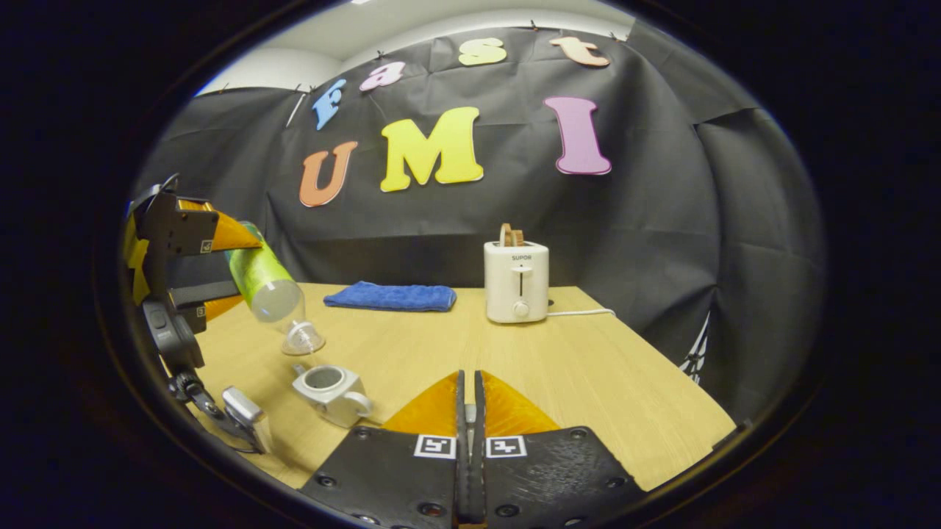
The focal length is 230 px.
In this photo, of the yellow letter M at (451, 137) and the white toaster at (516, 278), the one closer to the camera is the white toaster.
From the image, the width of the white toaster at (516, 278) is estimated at 0.122 metres.
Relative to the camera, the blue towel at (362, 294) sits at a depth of 0.594 metres.
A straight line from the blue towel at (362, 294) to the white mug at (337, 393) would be 0.476 metres long.
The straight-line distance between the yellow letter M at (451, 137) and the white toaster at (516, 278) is 0.542 metres.
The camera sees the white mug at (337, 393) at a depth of 0.156 metres.
